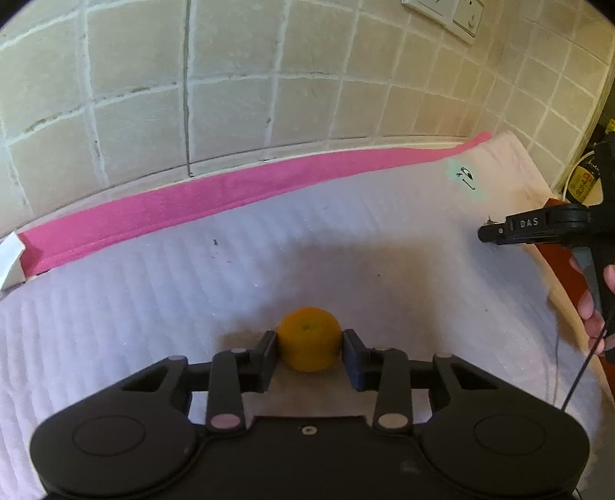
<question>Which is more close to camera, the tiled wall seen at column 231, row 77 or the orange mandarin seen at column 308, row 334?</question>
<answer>The closer one is the orange mandarin.</answer>
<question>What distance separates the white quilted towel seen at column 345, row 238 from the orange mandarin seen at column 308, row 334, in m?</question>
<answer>Around 0.113 m, point to point.</answer>
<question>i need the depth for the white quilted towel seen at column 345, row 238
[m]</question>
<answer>0.227 m or so.</answer>
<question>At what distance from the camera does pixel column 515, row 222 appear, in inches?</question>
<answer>It's about 7.8 in away.</answer>
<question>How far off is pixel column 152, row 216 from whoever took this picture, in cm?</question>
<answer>Roughly 19.2 cm from the viewpoint.</answer>
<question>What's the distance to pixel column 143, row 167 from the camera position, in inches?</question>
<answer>7.6 in or so.</answer>
